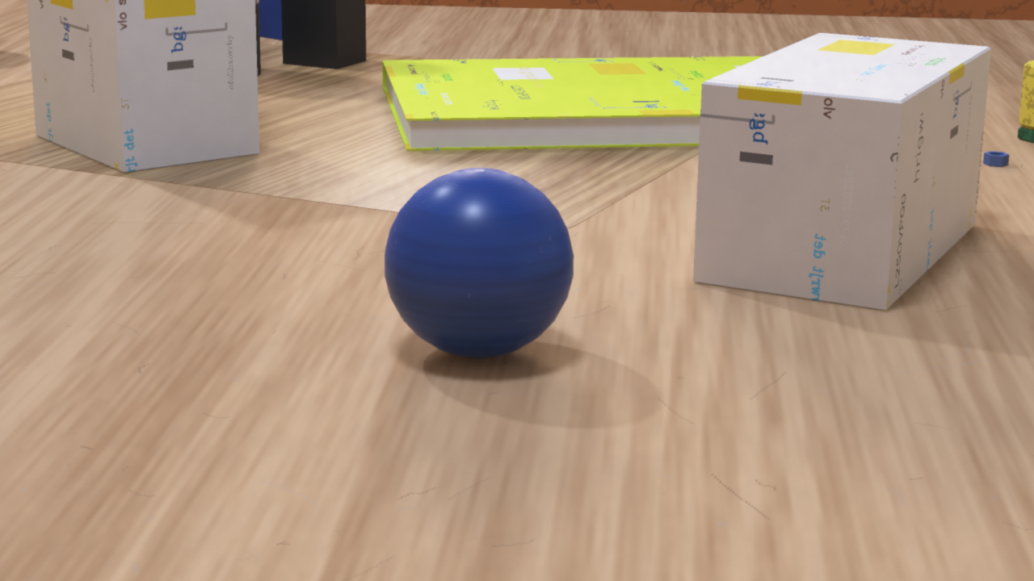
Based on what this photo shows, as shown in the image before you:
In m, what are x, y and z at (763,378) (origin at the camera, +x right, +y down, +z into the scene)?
(0.072, 0.026, 0.522)

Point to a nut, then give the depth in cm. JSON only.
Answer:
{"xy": [996, 159], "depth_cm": 79.5}

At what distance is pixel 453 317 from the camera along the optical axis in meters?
0.509

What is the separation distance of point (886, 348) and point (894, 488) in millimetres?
112

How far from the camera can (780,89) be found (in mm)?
583

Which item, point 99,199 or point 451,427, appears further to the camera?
point 99,199

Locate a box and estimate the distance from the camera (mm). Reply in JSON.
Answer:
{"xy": [838, 167], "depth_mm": 580}

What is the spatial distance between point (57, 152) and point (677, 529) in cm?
46.6

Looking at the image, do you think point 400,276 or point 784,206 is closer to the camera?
point 400,276

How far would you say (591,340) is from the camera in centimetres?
55.3

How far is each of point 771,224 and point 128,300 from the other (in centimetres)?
21.5

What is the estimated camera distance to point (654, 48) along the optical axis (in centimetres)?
110.7

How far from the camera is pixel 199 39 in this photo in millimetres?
767

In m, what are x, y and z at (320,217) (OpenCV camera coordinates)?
(-0.077, -0.029, 0.695)

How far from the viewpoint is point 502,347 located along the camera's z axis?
1.706 feet

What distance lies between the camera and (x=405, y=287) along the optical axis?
1.688ft

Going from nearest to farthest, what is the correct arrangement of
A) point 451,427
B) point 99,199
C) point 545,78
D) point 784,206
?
point 451,427, point 784,206, point 99,199, point 545,78

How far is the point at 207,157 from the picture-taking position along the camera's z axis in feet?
2.570

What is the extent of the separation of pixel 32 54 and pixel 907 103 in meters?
0.430
